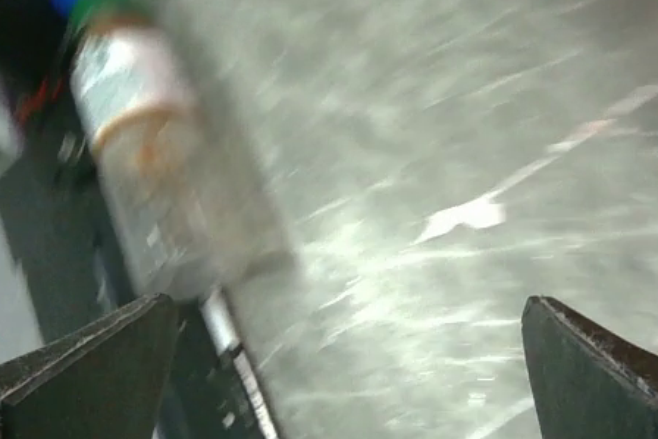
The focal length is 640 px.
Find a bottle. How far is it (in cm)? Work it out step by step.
Position in the image: (131, 90)
Endpoints: (93, 156), (201, 123)
Span in the image = sqrt((201 - 93)^2 + (156 - 123)^2) = 113 px
Real span: about 5.3 cm
Depth = focal length * real span / span in the image = 640 * 5.3 / 113 = 30.0 cm
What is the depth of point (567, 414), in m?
0.115
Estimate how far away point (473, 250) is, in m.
0.266
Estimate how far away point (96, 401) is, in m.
0.107
